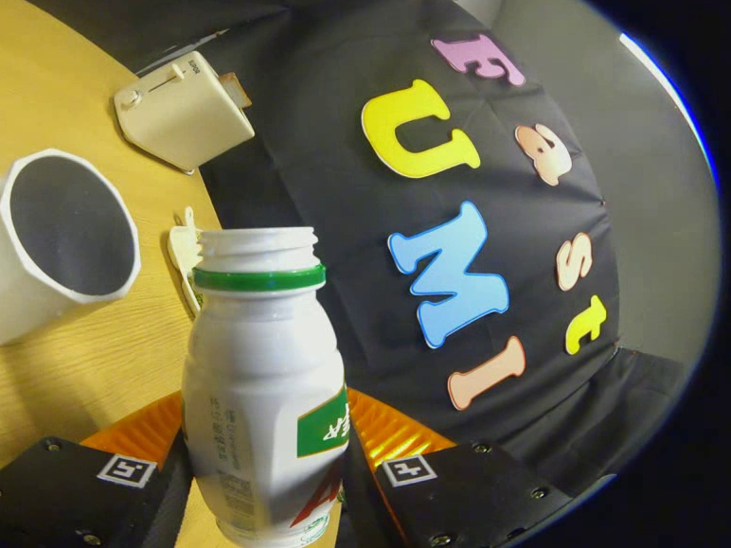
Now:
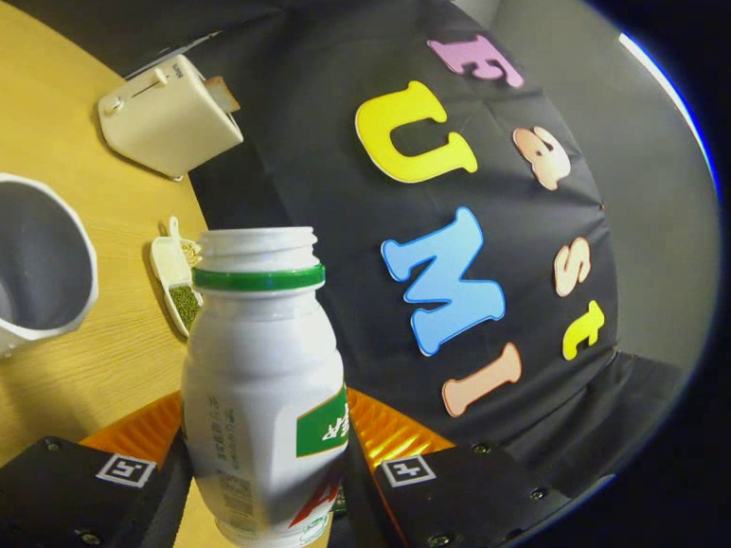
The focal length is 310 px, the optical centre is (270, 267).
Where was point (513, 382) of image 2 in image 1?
[517, 376]
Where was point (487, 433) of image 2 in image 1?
[490, 428]
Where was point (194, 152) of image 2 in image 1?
[207, 146]
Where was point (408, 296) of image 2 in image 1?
[414, 289]
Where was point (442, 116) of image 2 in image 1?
[446, 114]
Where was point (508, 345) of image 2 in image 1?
[512, 339]
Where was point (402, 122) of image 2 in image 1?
[407, 119]
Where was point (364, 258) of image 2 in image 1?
[371, 251]
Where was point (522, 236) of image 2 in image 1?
[525, 230]
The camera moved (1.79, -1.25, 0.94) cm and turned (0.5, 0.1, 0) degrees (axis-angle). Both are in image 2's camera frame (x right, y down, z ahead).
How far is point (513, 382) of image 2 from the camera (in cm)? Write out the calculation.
In image 1: (517, 376)
Lens distortion: too large to triangulate
Depth ≈ 60.3 cm
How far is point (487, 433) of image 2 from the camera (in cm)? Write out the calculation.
In image 1: (490, 428)
Lens distortion: too large to triangulate
Depth ≈ 61.7 cm
